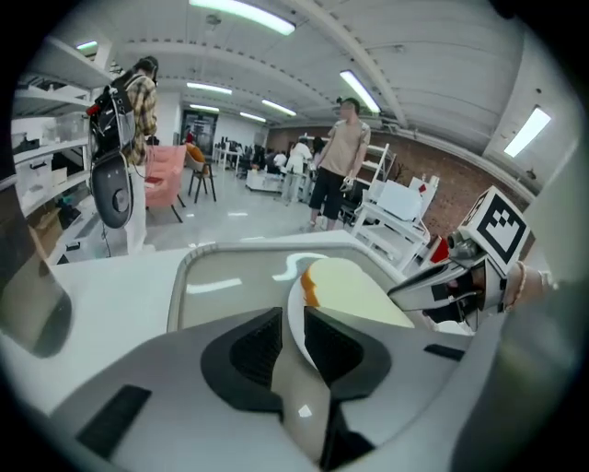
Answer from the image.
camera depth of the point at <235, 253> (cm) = 20
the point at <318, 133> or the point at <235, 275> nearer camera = point at <235, 275>
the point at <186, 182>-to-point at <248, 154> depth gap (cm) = 253
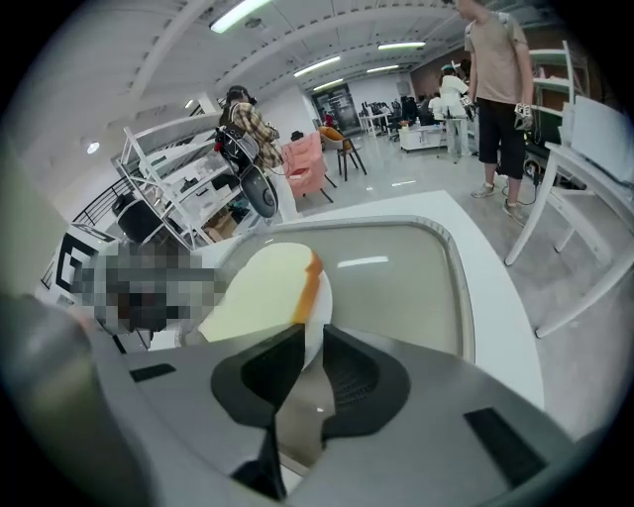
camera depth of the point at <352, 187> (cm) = 208
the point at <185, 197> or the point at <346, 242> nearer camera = point at <346, 242>
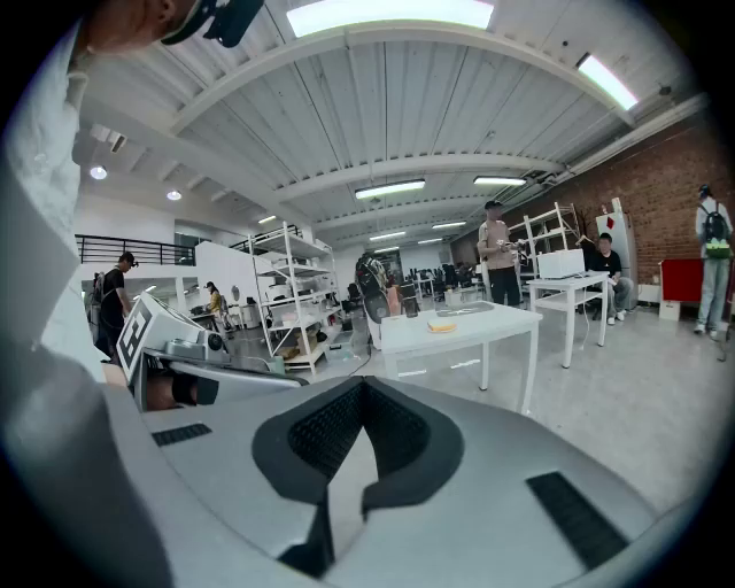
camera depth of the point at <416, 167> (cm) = 237
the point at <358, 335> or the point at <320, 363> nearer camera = point at <320, 363>
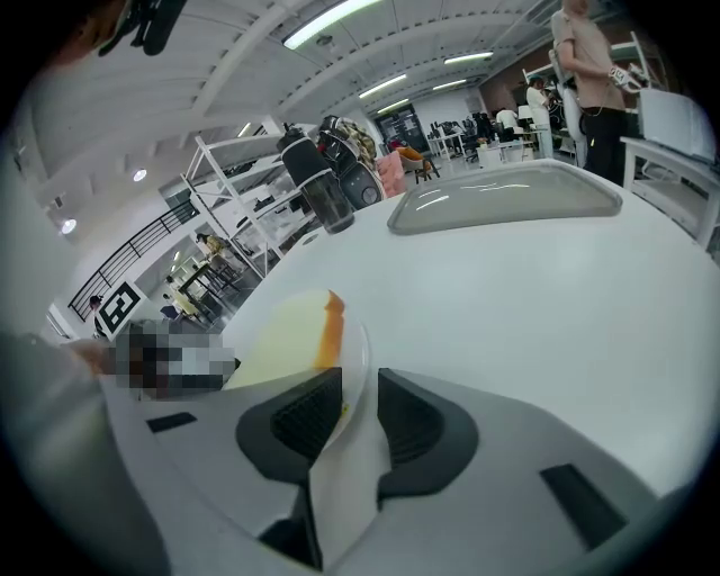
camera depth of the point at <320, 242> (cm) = 43
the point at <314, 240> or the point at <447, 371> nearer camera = point at <447, 371>
